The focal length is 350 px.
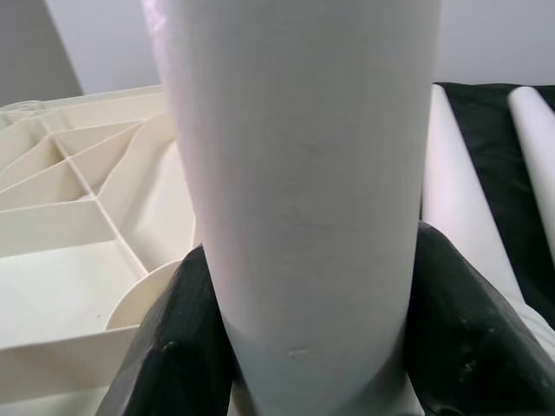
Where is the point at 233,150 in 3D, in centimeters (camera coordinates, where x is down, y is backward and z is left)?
(-0.8, -5.1, 0.7)

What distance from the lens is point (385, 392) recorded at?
6.4 centimetres

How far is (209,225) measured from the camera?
0.179 feet

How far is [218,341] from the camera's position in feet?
0.203

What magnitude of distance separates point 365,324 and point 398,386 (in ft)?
0.065

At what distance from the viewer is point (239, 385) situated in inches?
2.64

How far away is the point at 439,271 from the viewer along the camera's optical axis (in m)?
0.062

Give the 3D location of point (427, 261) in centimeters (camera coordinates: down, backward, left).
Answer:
(1.0, -6.5, -2.7)

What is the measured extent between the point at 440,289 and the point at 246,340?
0.034m

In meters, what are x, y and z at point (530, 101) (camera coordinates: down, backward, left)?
(-0.107, -0.365, -0.261)

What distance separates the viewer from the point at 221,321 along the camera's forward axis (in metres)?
0.063

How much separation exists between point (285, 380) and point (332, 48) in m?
0.054

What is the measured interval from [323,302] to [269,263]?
10 millimetres

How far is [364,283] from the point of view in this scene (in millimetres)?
53

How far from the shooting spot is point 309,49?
48 millimetres

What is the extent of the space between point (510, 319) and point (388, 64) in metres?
0.045

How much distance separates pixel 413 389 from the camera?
2.66 inches
